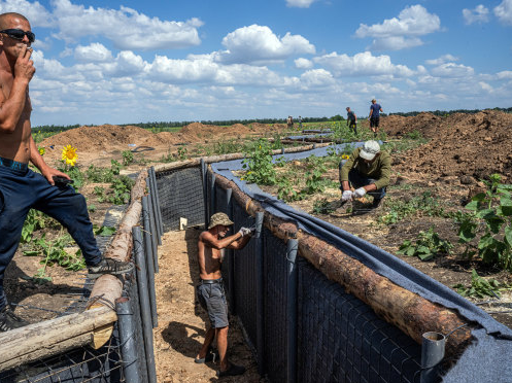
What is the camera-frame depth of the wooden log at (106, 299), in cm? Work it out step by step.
Edge pixels: (109, 274), (93, 348)
True size across the line of sight ≈ 38.7 cm
Size in pixels = sqrt((109 - 93)^2 + (348 - 274)^2) = 76 px
Focal length ≈ 420 px
Depth = focal length * true size / size in pixels = 420 * 38.7 / 76 = 213.9 cm
